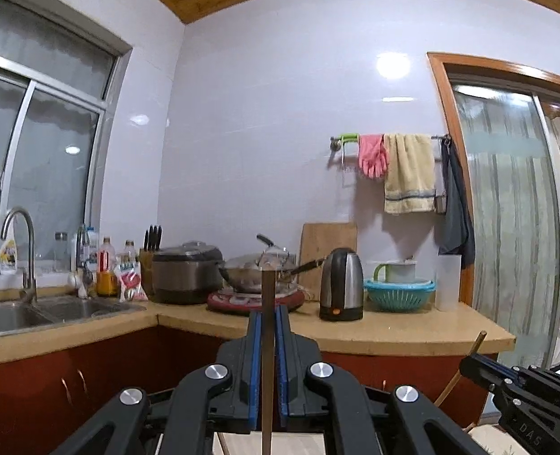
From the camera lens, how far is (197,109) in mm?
1618

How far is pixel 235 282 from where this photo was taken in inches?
38.96

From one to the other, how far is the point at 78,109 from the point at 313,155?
1.413 m

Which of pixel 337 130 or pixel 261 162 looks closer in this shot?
pixel 337 130

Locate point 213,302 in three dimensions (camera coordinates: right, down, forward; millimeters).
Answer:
(-234, 265, 932)

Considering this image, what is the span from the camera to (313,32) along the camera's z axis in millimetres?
1399

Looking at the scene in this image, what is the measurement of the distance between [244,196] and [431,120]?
3.433 feet

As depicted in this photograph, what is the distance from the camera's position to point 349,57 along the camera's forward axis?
1.308 metres

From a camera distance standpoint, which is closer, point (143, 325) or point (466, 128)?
point (143, 325)

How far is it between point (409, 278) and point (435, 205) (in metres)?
0.354

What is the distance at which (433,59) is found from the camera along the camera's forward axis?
1.121 meters

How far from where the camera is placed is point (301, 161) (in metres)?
1.347

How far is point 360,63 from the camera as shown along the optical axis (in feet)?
4.213

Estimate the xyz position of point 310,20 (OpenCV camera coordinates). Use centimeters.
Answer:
(21.8, -135.8, 141.7)

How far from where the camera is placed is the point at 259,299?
0.914 meters

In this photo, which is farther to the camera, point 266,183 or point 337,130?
point 266,183

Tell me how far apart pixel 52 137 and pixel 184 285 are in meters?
1.152
